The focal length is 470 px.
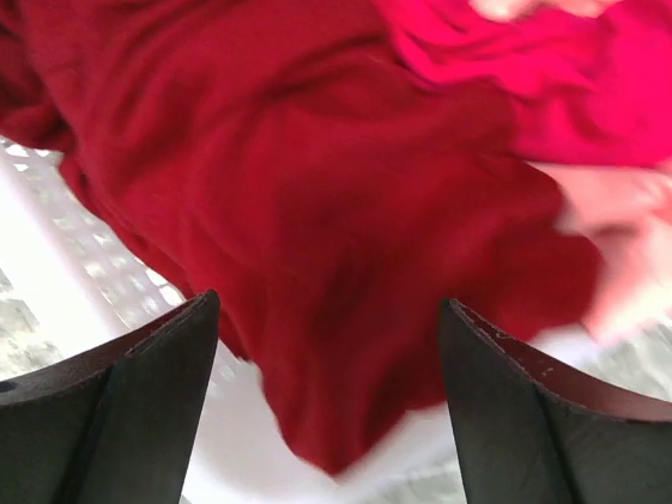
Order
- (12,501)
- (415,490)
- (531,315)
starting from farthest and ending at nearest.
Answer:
(415,490)
(531,315)
(12,501)

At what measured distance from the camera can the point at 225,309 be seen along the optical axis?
0.515 ft

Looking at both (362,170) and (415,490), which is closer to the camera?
(362,170)

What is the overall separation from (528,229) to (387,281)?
5.2 cm

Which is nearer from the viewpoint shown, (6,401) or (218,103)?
(6,401)

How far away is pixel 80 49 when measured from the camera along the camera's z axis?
15.5 cm

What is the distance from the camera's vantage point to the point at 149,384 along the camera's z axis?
99 millimetres

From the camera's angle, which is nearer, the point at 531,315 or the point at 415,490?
the point at 531,315

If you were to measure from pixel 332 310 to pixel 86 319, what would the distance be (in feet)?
0.266

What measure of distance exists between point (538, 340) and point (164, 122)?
14.3 cm

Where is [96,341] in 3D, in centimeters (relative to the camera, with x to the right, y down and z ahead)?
(-7.9, 3.0, 15.5)

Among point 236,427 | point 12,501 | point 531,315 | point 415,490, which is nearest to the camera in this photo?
point 12,501

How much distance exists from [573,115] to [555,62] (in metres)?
0.024

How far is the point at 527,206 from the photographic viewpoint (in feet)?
0.514

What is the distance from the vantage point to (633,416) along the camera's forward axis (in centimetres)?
5.8

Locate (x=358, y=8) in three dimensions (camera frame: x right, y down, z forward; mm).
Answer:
(8, -85, 163)

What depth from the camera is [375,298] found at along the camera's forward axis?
0.156 metres

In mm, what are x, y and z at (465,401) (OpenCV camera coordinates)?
(32, 37, 115)

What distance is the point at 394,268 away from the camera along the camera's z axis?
0.509 ft

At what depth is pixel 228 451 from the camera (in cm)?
16.4

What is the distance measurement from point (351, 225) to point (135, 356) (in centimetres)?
8.2

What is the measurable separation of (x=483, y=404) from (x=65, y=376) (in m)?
0.082

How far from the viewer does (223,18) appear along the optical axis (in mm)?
156
